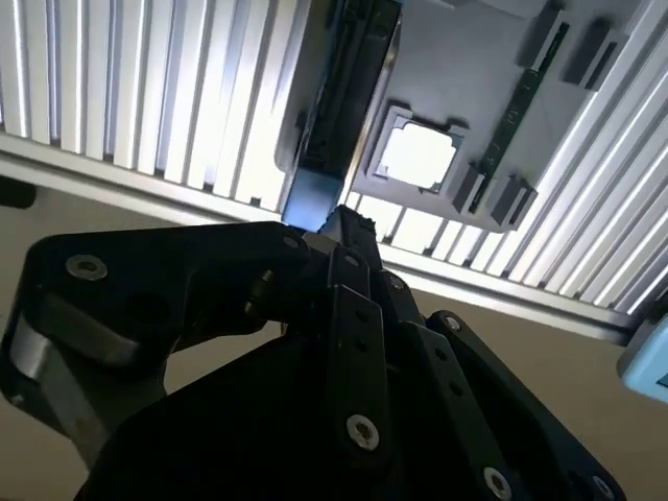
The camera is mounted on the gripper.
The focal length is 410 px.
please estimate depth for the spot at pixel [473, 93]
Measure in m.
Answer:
The camera sees the spot at pixel [473, 93] at a depth of 0.296 m.
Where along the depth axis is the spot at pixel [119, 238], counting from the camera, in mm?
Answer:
The estimated depth of the spot at pixel [119, 238] from the camera is 80 mm.
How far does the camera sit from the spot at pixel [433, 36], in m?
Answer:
The distance from the camera to the spot at pixel [433, 36] is 0.278 m.
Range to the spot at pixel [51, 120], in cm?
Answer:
Looking through the camera, the spot at pixel [51, 120] is about 31.3 cm away.
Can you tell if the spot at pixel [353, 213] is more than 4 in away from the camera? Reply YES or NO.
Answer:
YES.
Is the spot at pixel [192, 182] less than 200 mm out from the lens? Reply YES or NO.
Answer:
NO.
